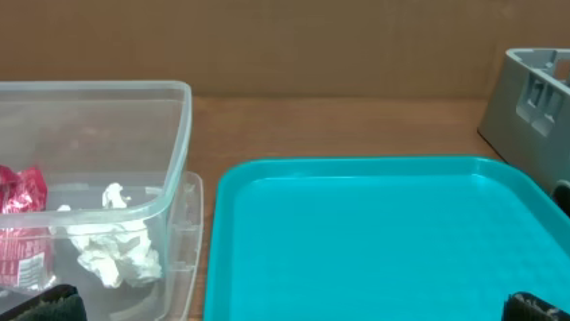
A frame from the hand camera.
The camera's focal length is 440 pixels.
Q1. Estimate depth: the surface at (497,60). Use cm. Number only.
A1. 60.4

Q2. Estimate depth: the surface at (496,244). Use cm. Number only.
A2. 35.8

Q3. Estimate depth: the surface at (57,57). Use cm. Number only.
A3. 58.4

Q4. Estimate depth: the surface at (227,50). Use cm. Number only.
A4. 58.6

